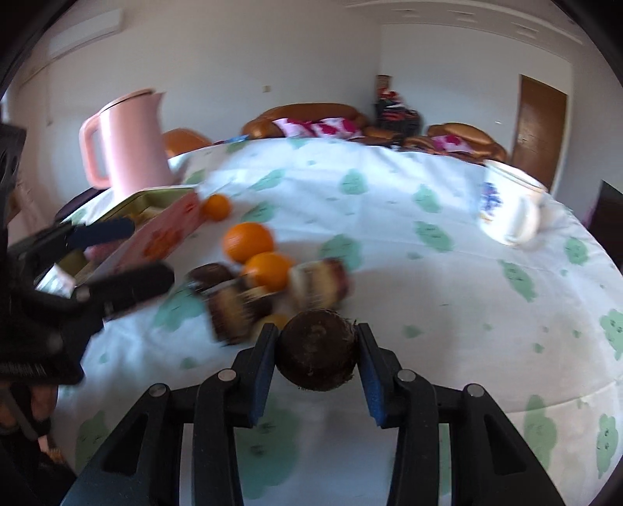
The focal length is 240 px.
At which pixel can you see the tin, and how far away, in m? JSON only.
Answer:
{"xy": [163, 233], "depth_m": 0.226}

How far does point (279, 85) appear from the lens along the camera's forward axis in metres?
2.351

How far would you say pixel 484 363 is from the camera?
0.131 meters

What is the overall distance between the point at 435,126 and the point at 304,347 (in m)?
4.158

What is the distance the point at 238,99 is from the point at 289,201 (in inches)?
106.51

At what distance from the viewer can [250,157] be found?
0.416 meters

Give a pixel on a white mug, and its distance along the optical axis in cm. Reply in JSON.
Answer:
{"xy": [506, 210], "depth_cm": 22.5}

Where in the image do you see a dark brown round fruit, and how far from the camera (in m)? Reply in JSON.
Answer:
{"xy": [317, 354], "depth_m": 0.099}

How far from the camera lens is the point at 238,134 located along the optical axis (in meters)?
2.375

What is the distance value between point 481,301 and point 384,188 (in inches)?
9.68

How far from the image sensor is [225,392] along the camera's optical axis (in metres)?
0.068

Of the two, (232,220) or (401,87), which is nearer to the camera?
(232,220)

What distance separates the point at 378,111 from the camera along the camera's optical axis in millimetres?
3382

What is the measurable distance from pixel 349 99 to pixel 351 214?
13.034 feet

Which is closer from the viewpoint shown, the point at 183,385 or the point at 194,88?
the point at 183,385

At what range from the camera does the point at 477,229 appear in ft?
0.906

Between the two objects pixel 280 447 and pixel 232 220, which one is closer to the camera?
pixel 280 447

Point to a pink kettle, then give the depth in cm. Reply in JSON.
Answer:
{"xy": [132, 143], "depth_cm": 29.2}

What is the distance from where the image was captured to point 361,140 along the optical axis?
2663 mm

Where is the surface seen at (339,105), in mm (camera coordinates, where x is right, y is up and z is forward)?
(371, 2391, 2908)

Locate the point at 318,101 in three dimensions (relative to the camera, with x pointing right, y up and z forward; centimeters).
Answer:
(6.1, 242.6, 285.6)
